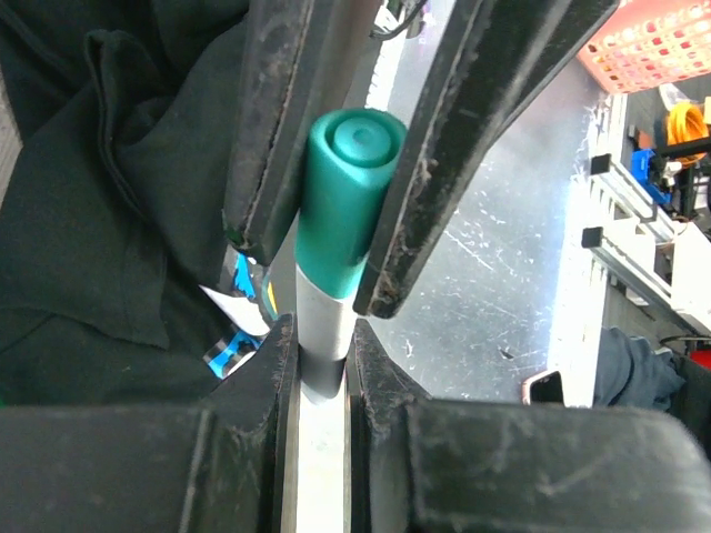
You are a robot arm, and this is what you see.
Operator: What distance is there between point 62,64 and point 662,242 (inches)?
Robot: 35.0 inches
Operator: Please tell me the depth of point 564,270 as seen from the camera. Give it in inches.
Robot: 25.2 inches
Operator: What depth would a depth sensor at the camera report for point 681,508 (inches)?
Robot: 1.2 inches
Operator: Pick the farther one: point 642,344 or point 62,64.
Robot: point 642,344
